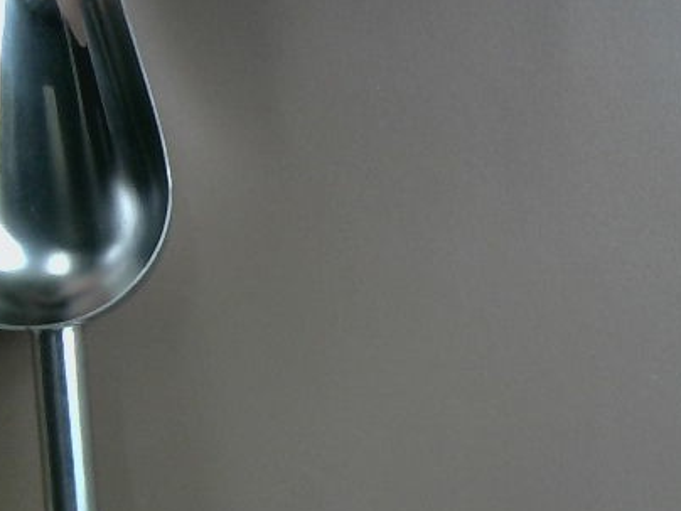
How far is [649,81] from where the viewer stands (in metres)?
0.333

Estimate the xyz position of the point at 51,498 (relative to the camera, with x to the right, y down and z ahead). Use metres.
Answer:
(-0.104, 0.088, 0.292)

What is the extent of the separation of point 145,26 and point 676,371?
0.907 feet

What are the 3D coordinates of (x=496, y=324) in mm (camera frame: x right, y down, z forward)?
(69, 31, 342)

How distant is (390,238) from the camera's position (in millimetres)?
339

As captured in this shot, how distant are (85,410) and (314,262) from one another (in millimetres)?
108

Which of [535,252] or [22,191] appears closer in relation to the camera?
[22,191]

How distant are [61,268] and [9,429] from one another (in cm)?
8.1

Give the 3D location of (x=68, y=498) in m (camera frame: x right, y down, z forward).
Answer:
(-0.098, 0.088, 0.291)

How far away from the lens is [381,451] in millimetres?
346

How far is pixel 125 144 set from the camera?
0.314m

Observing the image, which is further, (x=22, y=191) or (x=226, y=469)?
(x=226, y=469)

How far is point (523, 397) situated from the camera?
344 millimetres

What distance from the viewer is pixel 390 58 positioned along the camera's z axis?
333 millimetres

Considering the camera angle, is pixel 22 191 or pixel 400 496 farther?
pixel 400 496

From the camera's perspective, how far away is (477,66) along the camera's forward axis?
33.3cm

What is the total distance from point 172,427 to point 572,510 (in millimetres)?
183

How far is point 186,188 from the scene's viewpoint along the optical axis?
0.337m

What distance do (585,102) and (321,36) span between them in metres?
0.118

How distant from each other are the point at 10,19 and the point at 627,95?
0.840ft

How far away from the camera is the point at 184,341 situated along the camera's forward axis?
1.123 feet
